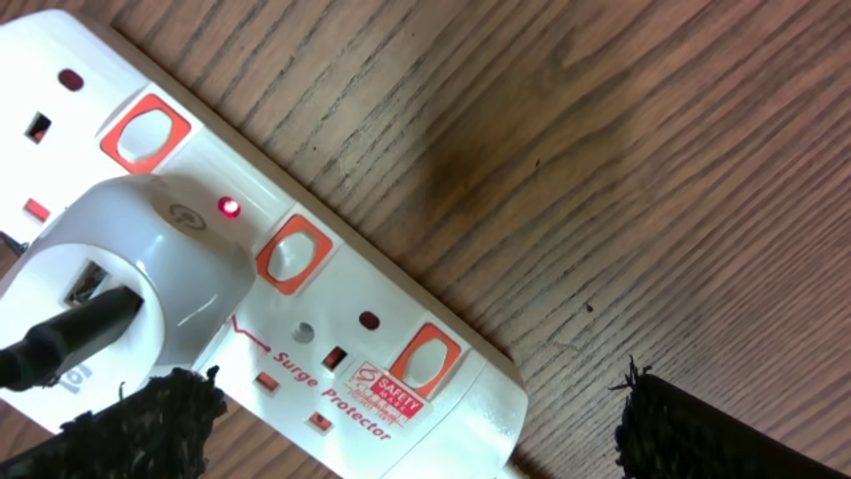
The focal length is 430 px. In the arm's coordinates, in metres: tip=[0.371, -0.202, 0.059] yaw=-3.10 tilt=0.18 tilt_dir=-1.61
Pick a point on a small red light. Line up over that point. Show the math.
Small red light: pixel (229, 206)
Where the gripper would land: (419, 308)
Gap right in the picture ≈ -0.058 m
Gap up in the picture ≈ 0.034 m
Picture right, in the arm's axes = (cos(yaw), sin(yaw)) = (cos(-3.10), sin(-3.10)) = (-0.999, -0.042)
Picture up, in the arm's axes = (-sin(yaw), cos(yaw)) = (0.042, -0.999)
Move = gap right · picture right + gap up · picture up = -0.058 · (-0.999, -0.042) + 0.034 · (0.042, -0.999) = (0.059, -0.032) m
New position = tip + move = (0.371, -0.202) + (0.059, -0.032) = (0.430, -0.234) m
Length of the move = √(0.059² + (-0.032)²) = 0.067 m
Lined up before moving (within 0.02 m)? 0.067 ≥ 0.02, so no
